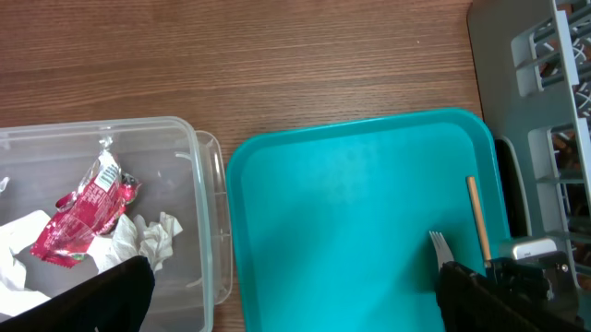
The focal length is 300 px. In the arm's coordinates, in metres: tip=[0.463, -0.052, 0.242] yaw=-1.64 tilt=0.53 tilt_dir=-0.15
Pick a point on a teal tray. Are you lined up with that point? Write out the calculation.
Teal tray: pixel (345, 188)
Where the gripper would land: (284, 212)
Offset right in the picture ≈ 0.069 m
Offset up in the picture ≈ 0.028 m
Picture right, in the arm's axes = (cos(yaw), sin(yaw)) = (cos(-1.64), sin(-1.64)) = (-0.069, -0.998)
Picture up, in the arm's axes = (-sin(yaw), cos(yaw)) = (0.998, -0.069)
Move = offset right × picture right + offset up × picture up = 0.069 × (-0.069, -0.998) + 0.028 × (0.998, -0.069) = (0.023, -0.071) m
Target = tip + move = (0.463, -0.052) + (0.023, -0.071) = (0.486, -0.123) m
Distance to move = √(0.023² + (-0.071)²) = 0.075 m
Lined up (within 0.02 m)? 0.075 ≥ 0.02, so no
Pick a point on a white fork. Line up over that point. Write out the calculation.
White fork: pixel (441, 248)
Where the gripper would land: (284, 212)
Offset right in the picture ≈ 0.176 m
Offset up in the picture ≈ -0.038 m
Picture right, in the arm's axes = (cos(yaw), sin(yaw)) = (cos(-1.64), sin(-1.64)) = (-0.069, -0.998)
Picture up, in the arm's axes = (-sin(yaw), cos(yaw)) = (0.998, -0.069)
Move = offset right × picture right + offset up × picture up = 0.176 × (-0.069, -0.998) + (-0.038) × (0.998, -0.069) = (-0.050, -0.173) m
Target = tip + move = (0.463, -0.052) + (-0.050, -0.173) = (0.413, -0.225) m
Distance to move = √((-0.050)² + (-0.173)²) = 0.180 m
Already lined up (within 0.02 m)? 0.180 ≥ 0.02, so no
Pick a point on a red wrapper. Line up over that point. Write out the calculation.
Red wrapper: pixel (90, 207)
Where the gripper would land: (284, 212)
Offset right in the picture ≈ -0.194 m
Offset up in the picture ≈ 0.005 m
Picture right, in the arm's axes = (cos(yaw), sin(yaw)) = (cos(-1.64), sin(-1.64)) = (-0.069, -0.998)
Picture up, in the arm's axes = (-sin(yaw), cos(yaw)) = (0.998, -0.069)
Move = offset right × picture right + offset up × picture up = -0.194 × (-0.069, -0.998) + 0.005 × (0.998, -0.069) = (0.018, 0.193) m
Target = tip + move = (0.463, -0.052) + (0.018, 0.193) = (0.481, 0.141) m
Distance to move = √(0.018² + 0.193²) = 0.194 m
Already lined up (within 0.02 m)? 0.194 ≥ 0.02, so no
